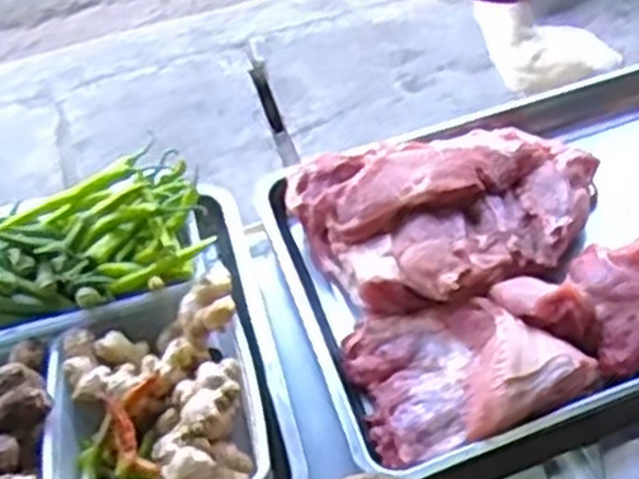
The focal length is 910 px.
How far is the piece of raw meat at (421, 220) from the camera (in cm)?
89.3
